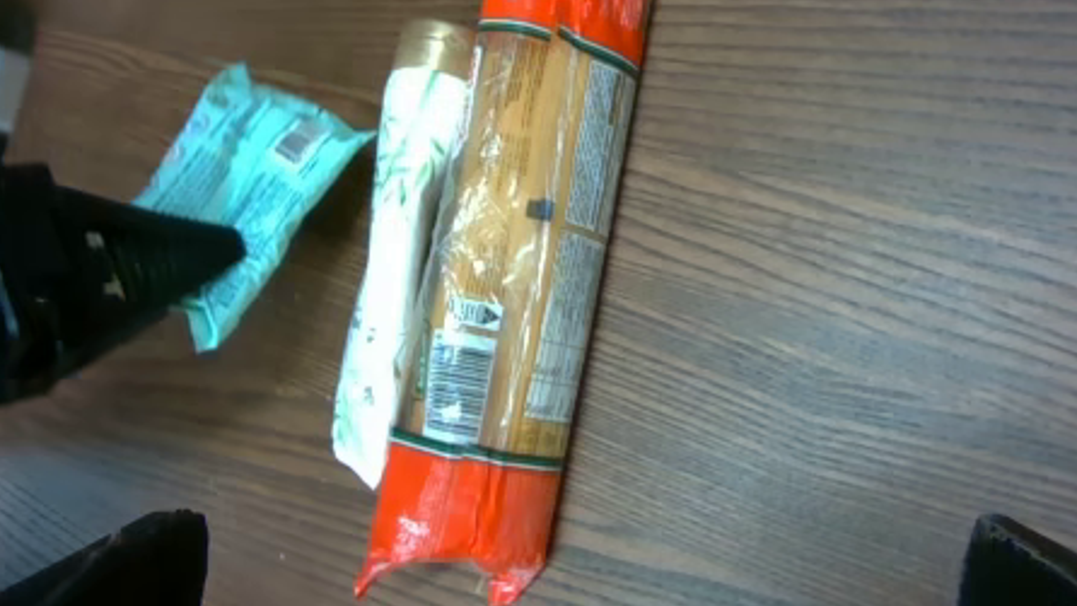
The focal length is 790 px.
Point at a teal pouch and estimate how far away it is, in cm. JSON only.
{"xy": [259, 153], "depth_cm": 38.4}
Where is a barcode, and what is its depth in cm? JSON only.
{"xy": [464, 353], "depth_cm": 32.1}
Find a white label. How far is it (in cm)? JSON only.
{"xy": [580, 252], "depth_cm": 34.7}
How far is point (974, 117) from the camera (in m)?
0.321
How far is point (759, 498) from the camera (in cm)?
32.3
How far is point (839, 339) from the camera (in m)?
0.324
